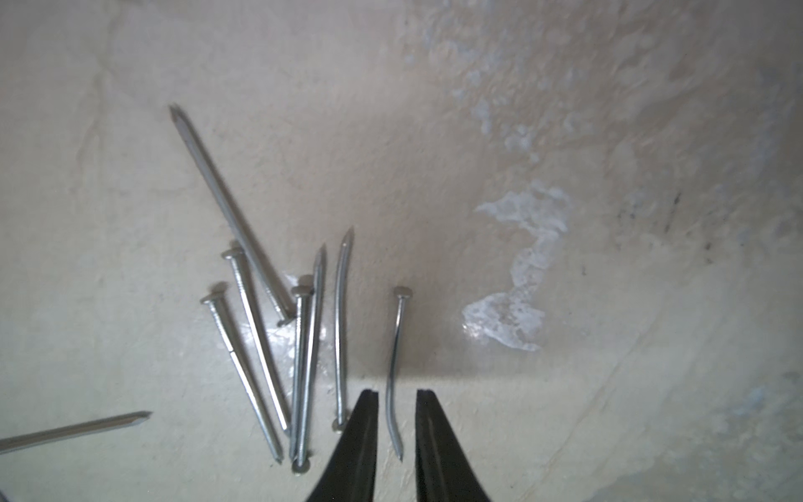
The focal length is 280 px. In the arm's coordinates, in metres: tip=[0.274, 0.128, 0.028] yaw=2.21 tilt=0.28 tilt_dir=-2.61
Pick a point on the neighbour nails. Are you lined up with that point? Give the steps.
Neighbour nails: at (310, 362)
Spot straight below the gripper: (396, 374)
Error right in the image ≈ -0.034 m
Error up in the image ≈ 0.006 m
Image right, in the arm's axes = (cos(yaw), sin(yaw)) = (cos(2.21), sin(2.21)) = (-0.597, 0.803)
Image up, in the arm's axes = (-sin(yaw), cos(yaw)) = (-0.803, -0.597)
Move = error right * image right + error up * image up = -0.034 * (-0.597, 0.803) + 0.006 * (-0.803, -0.597) = (0.015, -0.031) m
New position = tip + move = (0.274, 0.128) + (0.015, -0.031) = (0.289, 0.097) m
Distance to move = sqrt(0.015^2 + (-0.031)^2) = 0.034 m
Lined up (within 0.02 m)? 0.034 >= 0.02, so no
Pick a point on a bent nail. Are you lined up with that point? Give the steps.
Bent nail: at (398, 339)
Spot straight below the gripper: (396, 374)
Error right in the image ≈ 0.001 m
Error up in the image ≈ 0.014 m
Image right, in the arm's axes = (cos(yaw), sin(yaw)) = (cos(2.21), sin(2.21)) = (-0.597, 0.803)
Image up, in the arm's axes = (-sin(yaw), cos(yaw)) = (-0.803, -0.597)
Move = error right * image right + error up * image up = 0.001 * (-0.597, 0.803) + 0.014 * (-0.803, -0.597) = (-0.012, -0.008) m
New position = tip + move = (0.274, 0.128) + (-0.012, -0.008) = (0.262, 0.120) m
Distance to move = sqrt((-0.012)^2 + (-0.008)^2) = 0.014 m
Lined up (within 0.02 m)? 0.014 < 0.02, so yes
